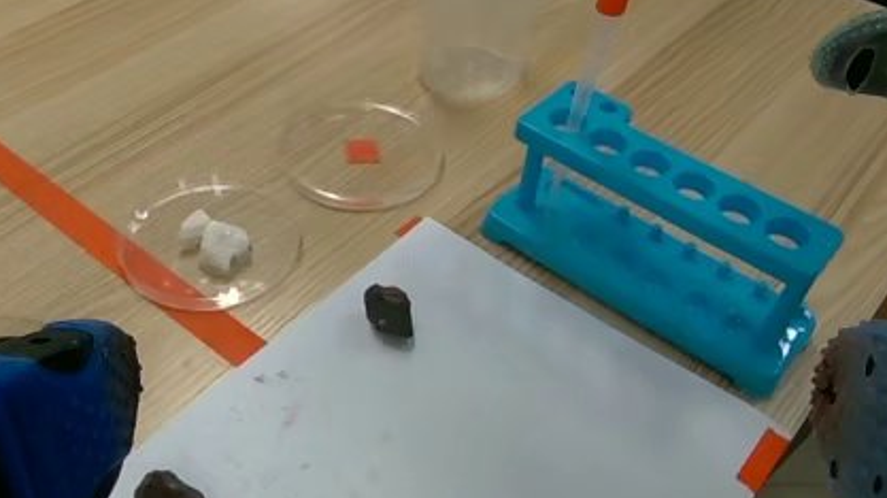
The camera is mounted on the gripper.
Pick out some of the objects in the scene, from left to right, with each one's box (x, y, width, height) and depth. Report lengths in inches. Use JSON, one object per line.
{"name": "clear petri dish", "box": [117, 175, 185, 136], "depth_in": 16.6}
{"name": "white rock", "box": [179, 209, 34, 44], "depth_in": 16.6}
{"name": "white rock", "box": [198, 219, 53, 58], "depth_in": 16.3}
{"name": "clear petri dish", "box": [281, 100, 161, 111], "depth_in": 19.0}
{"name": "red square piece", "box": [345, 136, 36, 28], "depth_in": 19.0}
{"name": "dark rock", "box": [364, 285, 51, 53], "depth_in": 15.2}
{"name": "blue test tube rack", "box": [483, 83, 359, 313], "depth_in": 16.2}

